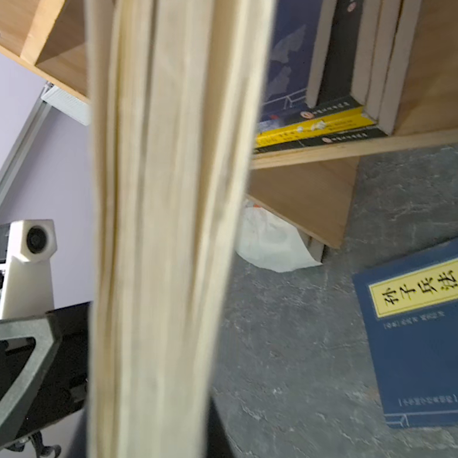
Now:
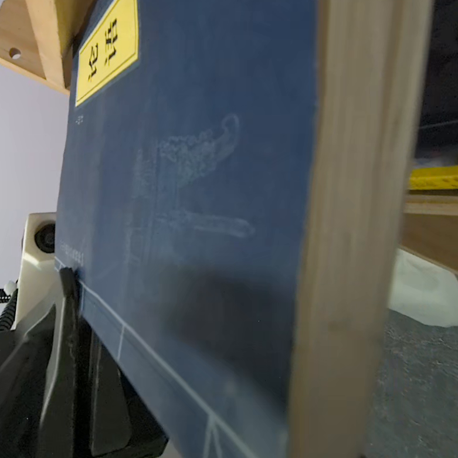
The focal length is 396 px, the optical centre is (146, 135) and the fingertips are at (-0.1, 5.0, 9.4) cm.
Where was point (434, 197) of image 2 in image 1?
[278, 151]
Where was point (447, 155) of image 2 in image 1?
[280, 117]
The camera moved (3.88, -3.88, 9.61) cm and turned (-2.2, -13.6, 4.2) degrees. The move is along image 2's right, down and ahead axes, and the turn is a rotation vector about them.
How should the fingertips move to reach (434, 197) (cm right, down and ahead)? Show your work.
Same point in image 1: (278, 151)
Lens distortion: small
Without the rotation = (278, 151) rotated by (2.2, 13.6, -4.2) degrees = (394, 122)
Parallax in y = 122 − 197 = -75 px
Pixels from centre = 122 − 135 = -13 px
Depth = (focal length × move down − pixels from centre × move ahead) / parallax = (396 × (-3.88) − (-13) × 9.61) / (-75) = (-1536.48 − (-124.93)) / (-75) = -1411.55 / (-75) = 18.8 cm
Right of the camera ≈ 13.7 cm
Down from the camera ≈ 2.8 cm
From the fingertips = (right, down, depth) − fingertips = (13.7, 2.8, 18.8) − (-0.1, 5.0, 9.4) = (13.8, -2.2, 9.4) cm
Between the fingers? no
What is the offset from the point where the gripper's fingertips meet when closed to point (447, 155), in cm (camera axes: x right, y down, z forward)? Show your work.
Same point in image 1: (280, 117)
Lens distortion: small
Without the rotation = (280, 117) rotated by (2.2, 13.6, -4.2) degrees = (394, 84)
Parallax in y = 84 − 155 = -71 px
Pixels from centre = 84 − 135 = -51 px
Depth = (focal length × move down − pixels from centre × move ahead) / parallax = (396 × (-3.88) − (-51) × 9.61) / (-71) = (-1536.48 − (-490.11)) / (-71) = -1046.37 / (-71) = 14.7 cm
Right of the camera = (x − centre x) × depth / focal length = (447 − 146) × 14.7 / 396 = 11.2 cm
Down from the camera = (y − centre y) × depth / focal length = (155 − 135) × 14.7 / 396 = 0.7 cm
From the fingertips = (right, down, depth) − fingertips = (11.2, 0.7, 14.7) − (-0.1, 5.0, 9.4) = (11.3, -4.3, 5.3) cm
Between the fingers? no
